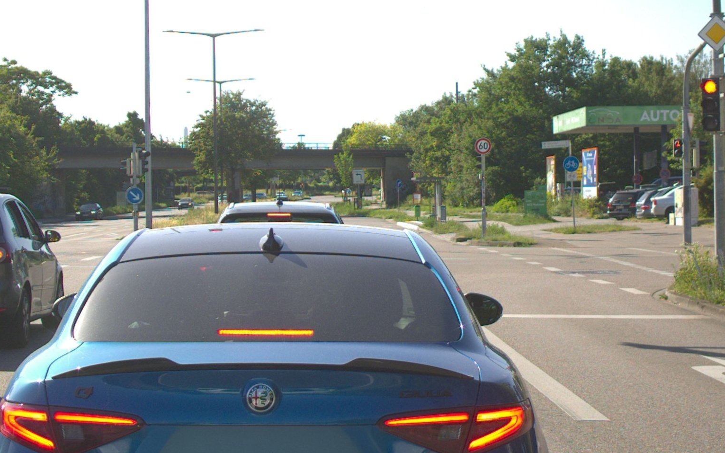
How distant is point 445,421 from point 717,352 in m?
12.6

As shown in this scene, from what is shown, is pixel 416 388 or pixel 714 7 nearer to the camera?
pixel 416 388

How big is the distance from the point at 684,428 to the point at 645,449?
1119mm

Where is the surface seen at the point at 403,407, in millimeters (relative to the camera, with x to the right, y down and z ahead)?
(116, 508, 4598)

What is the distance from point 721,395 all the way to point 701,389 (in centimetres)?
21

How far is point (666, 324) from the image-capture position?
2009cm

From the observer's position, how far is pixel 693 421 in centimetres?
1149

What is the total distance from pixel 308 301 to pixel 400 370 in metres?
0.36

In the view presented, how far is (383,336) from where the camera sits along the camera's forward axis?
198 inches

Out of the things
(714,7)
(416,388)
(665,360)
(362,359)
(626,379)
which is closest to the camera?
(416,388)

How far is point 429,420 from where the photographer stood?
15.0ft

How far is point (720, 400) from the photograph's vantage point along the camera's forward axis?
41.7ft

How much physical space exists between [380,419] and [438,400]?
20cm

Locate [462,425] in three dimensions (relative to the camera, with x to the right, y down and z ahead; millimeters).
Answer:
(288, 566, 4657)

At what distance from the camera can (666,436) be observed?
10.7 metres

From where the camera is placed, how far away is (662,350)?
16853mm

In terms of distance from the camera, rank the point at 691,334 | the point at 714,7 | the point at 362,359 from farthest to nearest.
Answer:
1. the point at 714,7
2. the point at 691,334
3. the point at 362,359

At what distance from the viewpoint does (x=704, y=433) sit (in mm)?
10891

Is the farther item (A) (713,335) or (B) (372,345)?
(A) (713,335)

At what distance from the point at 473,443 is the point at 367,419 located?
343 millimetres

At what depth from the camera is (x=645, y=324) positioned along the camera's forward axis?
66.1 ft

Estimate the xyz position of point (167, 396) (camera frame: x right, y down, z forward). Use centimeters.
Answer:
(-55, 47, 455)

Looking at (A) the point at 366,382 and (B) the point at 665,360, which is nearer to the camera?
(A) the point at 366,382
